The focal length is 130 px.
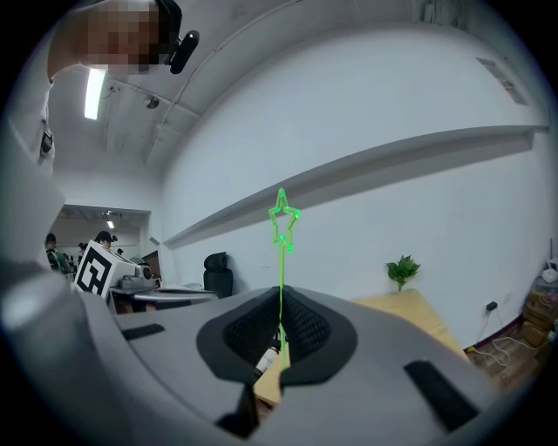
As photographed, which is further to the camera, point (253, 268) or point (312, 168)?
point (253, 268)

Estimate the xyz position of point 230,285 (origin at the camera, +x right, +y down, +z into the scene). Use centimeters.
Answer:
(-39.7, 50.9, 96.7)

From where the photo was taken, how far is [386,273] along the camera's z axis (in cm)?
58.9

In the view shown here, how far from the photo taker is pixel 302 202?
0.861 metres

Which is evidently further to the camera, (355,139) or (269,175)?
(269,175)

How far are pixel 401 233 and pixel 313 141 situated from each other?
706 millimetres

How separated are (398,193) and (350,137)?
0.403m

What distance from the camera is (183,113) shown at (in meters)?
1.460

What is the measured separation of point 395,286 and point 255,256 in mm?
979

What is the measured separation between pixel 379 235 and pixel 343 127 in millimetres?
623

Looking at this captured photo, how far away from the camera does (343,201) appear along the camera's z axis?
73.3cm

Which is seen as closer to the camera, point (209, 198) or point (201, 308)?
point (201, 308)

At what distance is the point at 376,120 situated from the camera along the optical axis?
49.3cm

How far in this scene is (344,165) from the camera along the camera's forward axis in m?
0.673

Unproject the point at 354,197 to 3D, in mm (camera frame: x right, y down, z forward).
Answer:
(433, -145, 701)

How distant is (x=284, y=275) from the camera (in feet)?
2.978

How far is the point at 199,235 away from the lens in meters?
1.525
